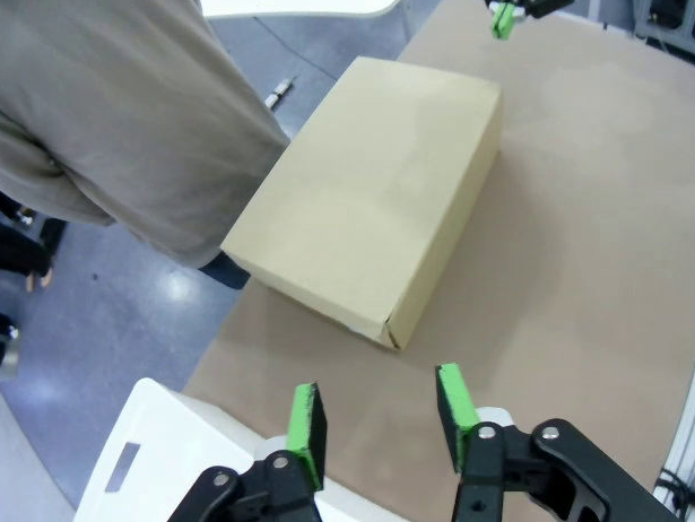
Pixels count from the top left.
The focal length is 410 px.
Input: In this image, which is closer: the point at (237,149) or the point at (188,112)?
Output: The point at (188,112) is in front.
Input: What's the range from the camera to the point at (217,8)?
Output: It's 100.4 centimeters away.
Input: Which is at less depth: the point at (225,289) or the point at (163,90)?
Output: The point at (163,90) is in front.
Input: Is the point at (57,370) at less than 80 centimeters from the camera? True or false?
Output: false
Input: Measure the straight-line distance from the point at (188,112) to the point at (237,149).
Output: It's about 13.1 centimeters.
Input: camera to the point at (309,344) distance pls
Output: It's roughly 51.2 centimeters from the lens.
Input: How far do you reckon the point at (163,90) is from the point at (217,8)?
Output: Straight line: 72.9 centimeters.
